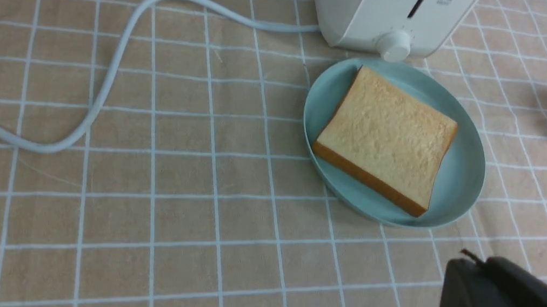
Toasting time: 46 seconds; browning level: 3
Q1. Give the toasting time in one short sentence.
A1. The toasting time is 46 seconds.

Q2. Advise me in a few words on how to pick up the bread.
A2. Grip it gently by opposite sides.

Q3. Where along the depth axis is the plate at x=460, y=186, counting from the camera?
A3. The camera is 44.6 cm from the plate at x=460, y=186.

Q4. Am I right that the spot at x=118, y=45 is closer to the camera than the spot at x=74, y=226, or not?
A4. No

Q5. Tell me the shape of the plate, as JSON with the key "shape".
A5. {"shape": "round"}

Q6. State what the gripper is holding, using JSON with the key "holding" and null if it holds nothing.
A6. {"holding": null}

Q7. is the spot at x=488, y=115 nearer to camera compared to the spot at x=393, y=28
A7. No

Q8. Find the distance between the spot at x=276, y=274 and the camera.
A8. 37.4 cm or so.

